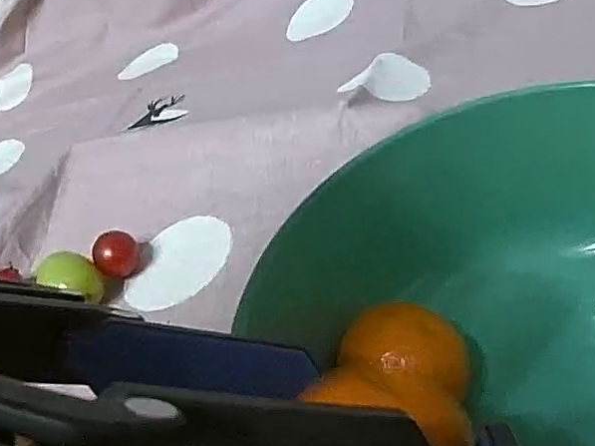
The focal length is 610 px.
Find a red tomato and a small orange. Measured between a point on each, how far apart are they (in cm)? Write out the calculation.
Red tomato: at (117, 252), depth ≈ 32.4 cm
Small orange: at (399, 338), depth ≈ 20.2 cm
Offset across the image ≈ 15.7 cm
Depth offset = 32.4 - 20.2 = 12.2 cm
Straight-line distance = sqrt(offset across the image^2 + depth offset^2) = sqrt(15.7^2 + 12.2^2) = 19.9 cm
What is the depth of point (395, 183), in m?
0.226
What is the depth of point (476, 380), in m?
0.224
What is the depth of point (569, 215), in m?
0.243
